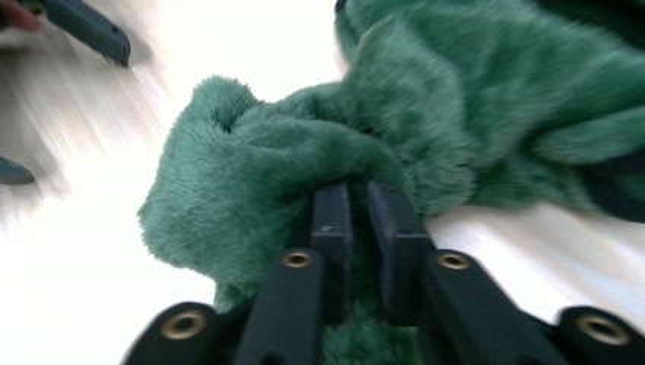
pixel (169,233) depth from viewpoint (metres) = 0.076
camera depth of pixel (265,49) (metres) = 0.192
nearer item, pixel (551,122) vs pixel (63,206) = pixel (551,122)
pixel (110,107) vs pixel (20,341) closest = pixel (20,341)
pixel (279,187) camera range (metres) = 0.082
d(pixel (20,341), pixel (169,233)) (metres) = 0.109
